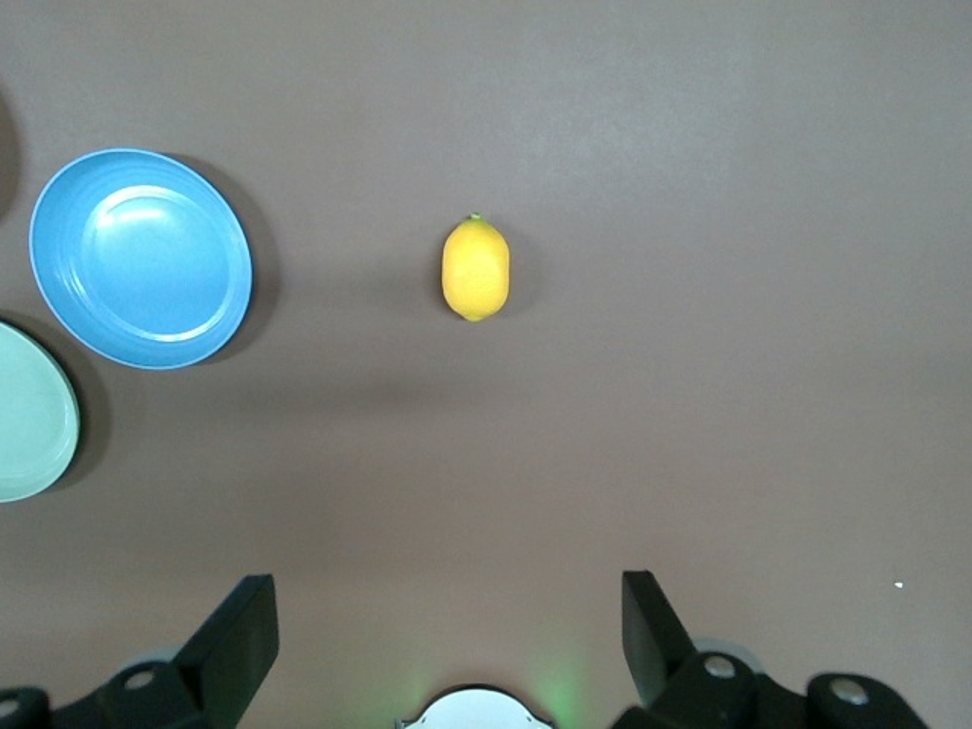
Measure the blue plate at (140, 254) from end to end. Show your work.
Physical span ≈ 19.7 cm
Endpoints: (69, 330), (211, 187)
Span in the image = √((211 − 69)² + (330 − 187)²) = 202 px
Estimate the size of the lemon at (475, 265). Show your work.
Physical span ≈ 9.6 cm
Endpoints: (475, 214), (475, 321)
Span in the image = 321 − 214 = 107 px
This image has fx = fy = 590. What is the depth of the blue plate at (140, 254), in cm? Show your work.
Distance = focal length × physical span / span in the image = 590 × 19.7 / 202 = 57.5 cm
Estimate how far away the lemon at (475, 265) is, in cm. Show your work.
Distance = focal length × physical span / span in the image = 590 × 9.6 / 107 = 52.9 cm
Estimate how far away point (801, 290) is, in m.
0.57
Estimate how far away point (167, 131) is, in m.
0.53
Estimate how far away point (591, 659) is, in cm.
68.7
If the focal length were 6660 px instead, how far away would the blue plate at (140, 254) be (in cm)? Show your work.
Distance = focal length × physical span / span in the image = 6660 × 19.7 / 202 = 649.5 cm
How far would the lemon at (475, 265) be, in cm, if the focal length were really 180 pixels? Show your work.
Distance = focal length × physical span / span in the image = 180 × 9.6 / 107 = 16.1 cm
